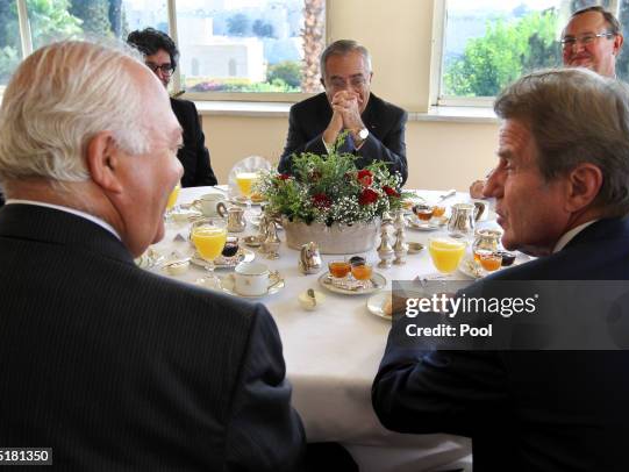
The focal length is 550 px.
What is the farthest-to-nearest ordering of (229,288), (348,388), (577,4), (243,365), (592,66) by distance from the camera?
(577,4), (592,66), (229,288), (348,388), (243,365)

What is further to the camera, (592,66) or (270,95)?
(270,95)

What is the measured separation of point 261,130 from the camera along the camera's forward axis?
4077 millimetres

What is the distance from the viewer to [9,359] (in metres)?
0.71

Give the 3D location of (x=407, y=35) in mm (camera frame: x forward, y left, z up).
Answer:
(3773, -636, 1369)

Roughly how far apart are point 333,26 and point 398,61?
20.2 inches

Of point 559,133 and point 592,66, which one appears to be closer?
point 559,133

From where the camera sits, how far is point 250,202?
96.3 inches

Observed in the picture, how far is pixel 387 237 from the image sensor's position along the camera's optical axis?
5.84 ft

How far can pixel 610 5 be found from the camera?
3647 millimetres

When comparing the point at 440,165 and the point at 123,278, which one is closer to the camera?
the point at 123,278

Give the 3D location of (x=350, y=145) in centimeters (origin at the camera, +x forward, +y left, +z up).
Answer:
(258, -17, 42)

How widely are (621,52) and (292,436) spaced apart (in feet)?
12.8

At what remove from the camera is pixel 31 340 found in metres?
0.71

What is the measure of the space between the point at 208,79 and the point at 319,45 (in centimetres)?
95

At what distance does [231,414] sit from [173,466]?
101 millimetres

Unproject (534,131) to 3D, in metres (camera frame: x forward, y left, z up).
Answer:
(1.03, -0.41, 0.19)

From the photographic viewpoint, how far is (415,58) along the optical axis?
3.81 m

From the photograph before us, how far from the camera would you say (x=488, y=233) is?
1.83 m

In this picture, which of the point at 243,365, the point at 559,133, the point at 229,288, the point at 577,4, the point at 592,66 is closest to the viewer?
the point at 243,365

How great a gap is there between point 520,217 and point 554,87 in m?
0.26

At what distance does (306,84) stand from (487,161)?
1458mm

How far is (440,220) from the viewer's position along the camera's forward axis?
220cm
